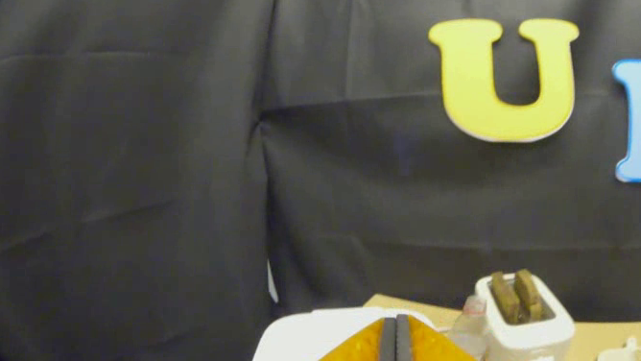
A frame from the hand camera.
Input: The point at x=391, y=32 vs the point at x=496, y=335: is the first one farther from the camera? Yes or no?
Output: yes
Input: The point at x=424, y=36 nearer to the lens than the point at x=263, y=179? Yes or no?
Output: yes
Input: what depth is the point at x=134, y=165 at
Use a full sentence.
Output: The distance between the lens and the point at x=134, y=165 is 64.0 cm.
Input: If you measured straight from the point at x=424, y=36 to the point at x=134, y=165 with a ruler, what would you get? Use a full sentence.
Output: The segment joining the point at x=424, y=36 and the point at x=134, y=165 has a length of 79.7 cm.
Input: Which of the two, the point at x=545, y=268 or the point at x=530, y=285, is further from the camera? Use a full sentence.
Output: Between the point at x=545, y=268 and the point at x=530, y=285, the one lying at greater depth is the point at x=545, y=268.
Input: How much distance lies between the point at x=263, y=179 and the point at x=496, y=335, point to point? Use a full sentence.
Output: The straight-line distance between the point at x=263, y=179 and the point at x=496, y=335 is 78.6 cm.
